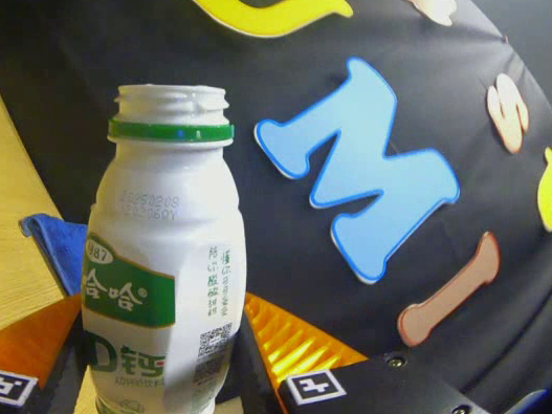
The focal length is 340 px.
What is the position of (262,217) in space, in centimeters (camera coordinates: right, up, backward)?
(-2.0, -1.8, -51.6)

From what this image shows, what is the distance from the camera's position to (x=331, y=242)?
54.0 cm

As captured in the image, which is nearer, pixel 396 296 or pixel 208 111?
pixel 208 111

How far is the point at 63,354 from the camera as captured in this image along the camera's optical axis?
8.3cm

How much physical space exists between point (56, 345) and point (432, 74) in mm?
793

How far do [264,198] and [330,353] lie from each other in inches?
16.53

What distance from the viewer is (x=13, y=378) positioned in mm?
58

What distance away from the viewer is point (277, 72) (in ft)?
1.753

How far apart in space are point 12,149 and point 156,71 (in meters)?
0.298

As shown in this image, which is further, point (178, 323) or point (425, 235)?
point (425, 235)

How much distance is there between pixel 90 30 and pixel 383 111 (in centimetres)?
58.1

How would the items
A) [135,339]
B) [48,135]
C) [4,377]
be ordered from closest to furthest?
[4,377] → [135,339] → [48,135]

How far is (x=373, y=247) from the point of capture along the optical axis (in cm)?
55.7

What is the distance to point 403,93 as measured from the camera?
1.981 ft

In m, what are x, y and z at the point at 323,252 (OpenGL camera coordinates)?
(0.079, -0.082, -0.537)

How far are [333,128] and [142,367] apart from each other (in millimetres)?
513

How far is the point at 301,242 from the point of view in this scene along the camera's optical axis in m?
0.529

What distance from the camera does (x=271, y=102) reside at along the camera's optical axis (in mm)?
526

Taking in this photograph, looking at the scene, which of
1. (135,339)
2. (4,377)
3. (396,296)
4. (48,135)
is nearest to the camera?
(4,377)

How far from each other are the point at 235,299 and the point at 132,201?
0.168ft

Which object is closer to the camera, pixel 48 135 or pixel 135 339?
pixel 135 339

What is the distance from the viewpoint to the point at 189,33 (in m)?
0.511

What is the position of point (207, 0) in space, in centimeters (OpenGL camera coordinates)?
(-10.2, 44.7, -52.4)
